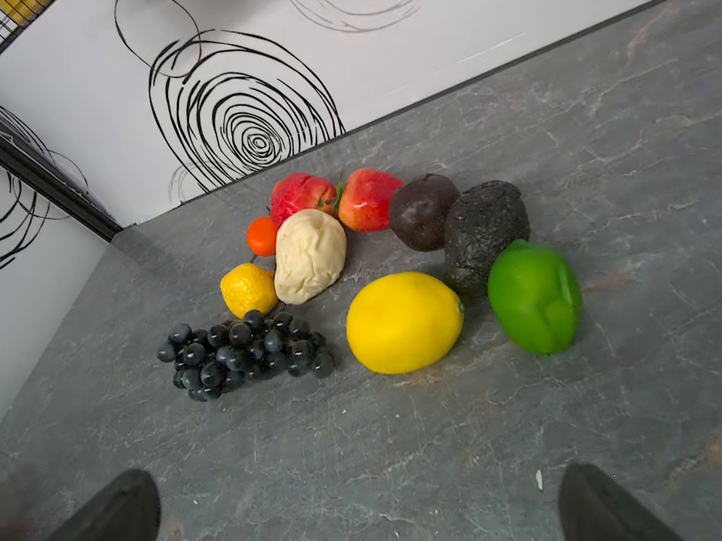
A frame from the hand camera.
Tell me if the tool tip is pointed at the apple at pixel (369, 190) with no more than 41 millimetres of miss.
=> No.
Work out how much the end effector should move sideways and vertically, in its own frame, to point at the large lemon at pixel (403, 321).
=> Right by 27 millimetres, down by 81 millimetres.
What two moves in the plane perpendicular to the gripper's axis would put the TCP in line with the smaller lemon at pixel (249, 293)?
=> Left by 109 millimetres, down by 142 millimetres.
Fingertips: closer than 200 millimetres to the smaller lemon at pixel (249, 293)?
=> No.
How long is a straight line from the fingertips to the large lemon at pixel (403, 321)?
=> 188 millimetres.
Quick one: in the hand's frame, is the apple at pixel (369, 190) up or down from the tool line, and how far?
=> Down by 53 millimetres.
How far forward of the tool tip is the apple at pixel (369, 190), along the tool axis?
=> 319 millimetres.
